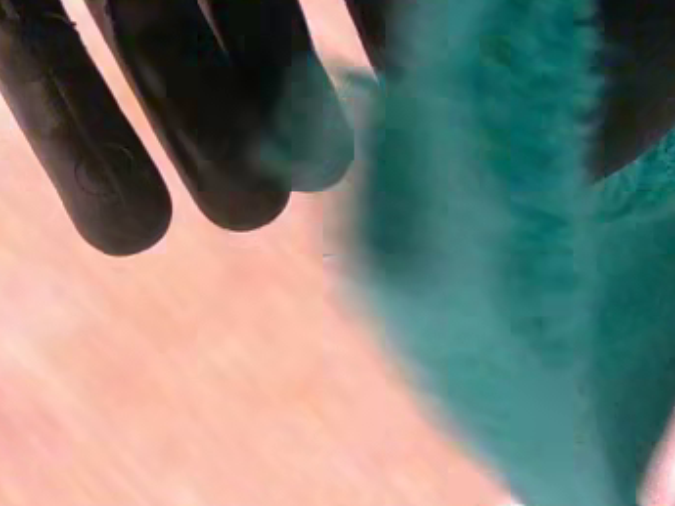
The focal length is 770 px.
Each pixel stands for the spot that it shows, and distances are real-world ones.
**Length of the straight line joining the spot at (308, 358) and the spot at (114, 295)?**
About 148 millimeters apart.

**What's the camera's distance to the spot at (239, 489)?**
I'd estimate 555 millimeters.

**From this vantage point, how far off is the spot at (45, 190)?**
Roughly 559 millimeters from the viewpoint.

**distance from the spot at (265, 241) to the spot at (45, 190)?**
166 millimeters or so.

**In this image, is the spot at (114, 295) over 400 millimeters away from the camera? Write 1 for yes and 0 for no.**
1

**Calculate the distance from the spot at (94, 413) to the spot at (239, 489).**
Looks like 118 millimeters.

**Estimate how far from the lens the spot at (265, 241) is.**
It's about 560 millimeters away.

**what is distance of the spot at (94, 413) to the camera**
Looks like 555 millimeters.

